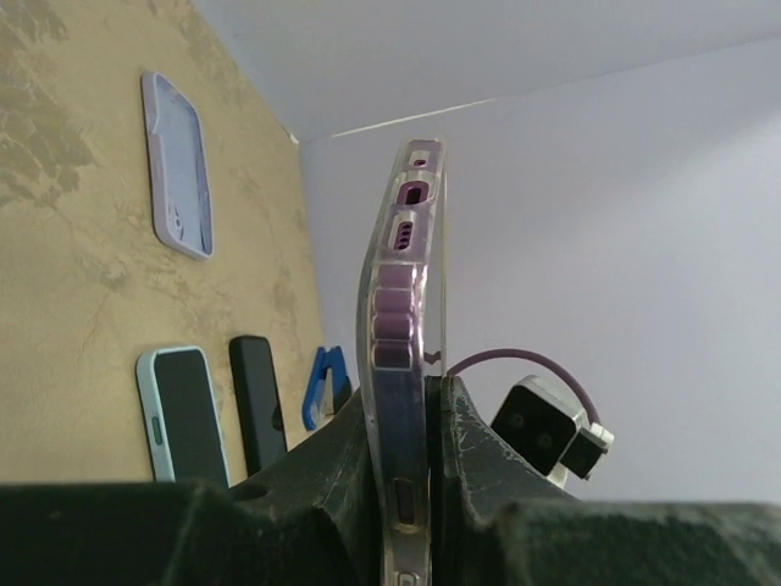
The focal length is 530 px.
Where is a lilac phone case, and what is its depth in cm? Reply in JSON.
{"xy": [393, 283], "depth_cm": 8.8}
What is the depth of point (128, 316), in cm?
34.9
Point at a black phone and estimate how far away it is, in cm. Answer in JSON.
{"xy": [256, 391], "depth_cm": 50.0}
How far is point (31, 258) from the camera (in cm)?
27.8
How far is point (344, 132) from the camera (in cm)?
89.8
